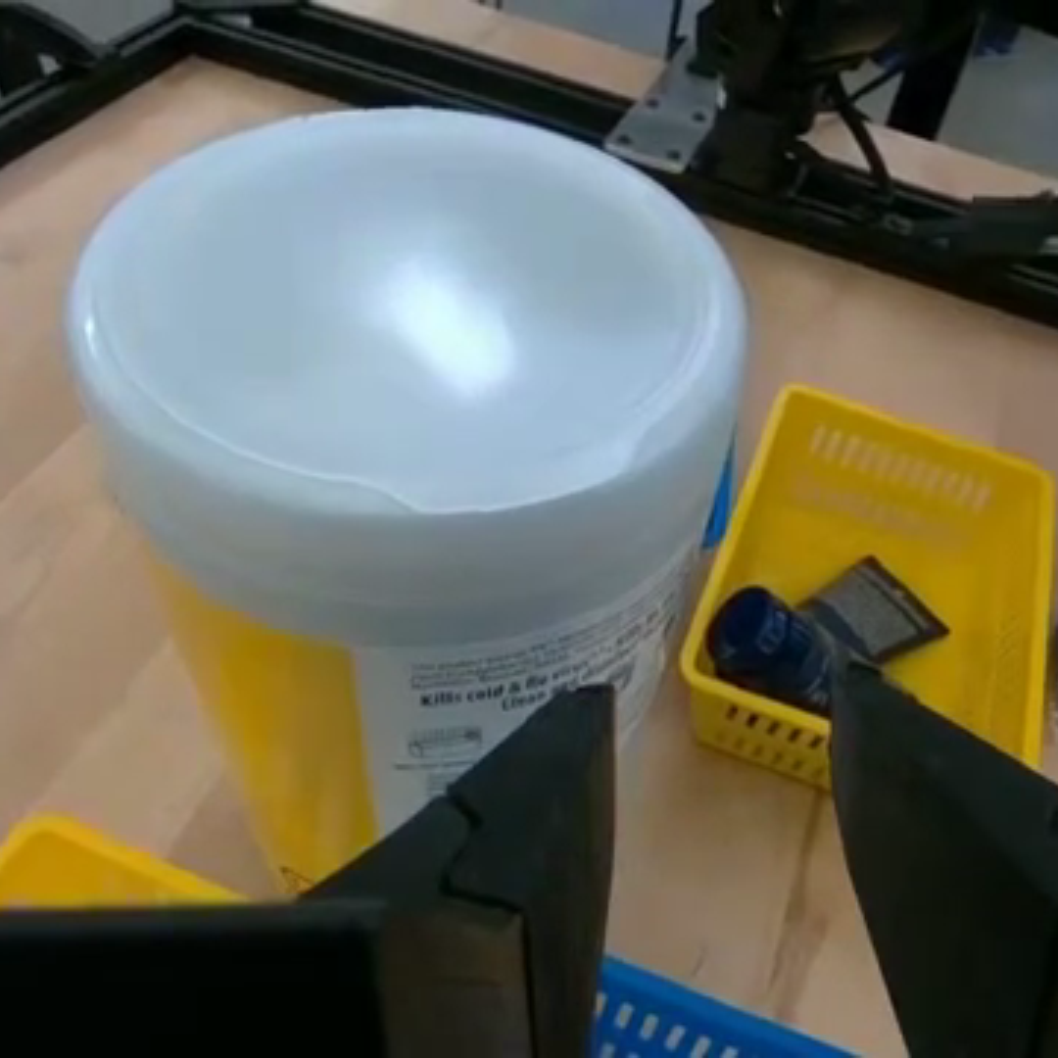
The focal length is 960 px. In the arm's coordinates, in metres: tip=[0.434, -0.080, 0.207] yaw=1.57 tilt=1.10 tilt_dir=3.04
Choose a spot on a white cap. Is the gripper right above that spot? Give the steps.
White cap: at (407, 310)
Going straight down, the gripper lands: below the picture
Gap right in the picture ≈ -0.045 m
Gap up in the picture ≈ 0.062 m
Picture right, in the arm's axes = (cos(yaw), sin(yaw)) = (cos(1.57), sin(1.57)) = (0.001, 1.000)
Picture up, in the arm's axes = (-sin(yaw), cos(yaw)) = (-1.000, 0.001)
Move = gap right × picture right + gap up × picture up = -0.045 × (0.001, 1.000) + 0.062 × (-1.000, 0.001) = (-0.062, -0.045) m
Target = tip + move = (0.434, -0.080) + (-0.062, -0.045) = (0.372, -0.125) m
Length of the move = √((-0.062)² + (-0.045)²) = 0.077 m
Lined up (within 0.02 m)? 0.077 ≥ 0.02, so no
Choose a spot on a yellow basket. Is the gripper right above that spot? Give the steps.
Yellow basket: at (871, 486)
Going straight down, the gripper lands: below the picture
Gap right in the picture ≈ 0.122 m
Gap up in the picture ≈ 0.224 m
Picture right, in the arm's axes = (cos(yaw), sin(yaw)) = (cos(1.57), sin(1.57)) = (0.001, 1.000)
Picture up, in the arm's axes = (-sin(yaw), cos(yaw)) = (-1.000, 0.001)
Move = gap right × picture right + gap up × picture up = 0.122 × (0.001, 1.000) + 0.224 × (-1.000, 0.001) = (-0.224, 0.122) m
Target = tip + move = (0.434, -0.080) + (-0.224, 0.122) = (0.210, 0.042) m
Length of the move = √((-0.224)² + 0.122²) = 0.255 m
Lined up (within 0.02 m)? 0.255 ≥ 0.02, so no
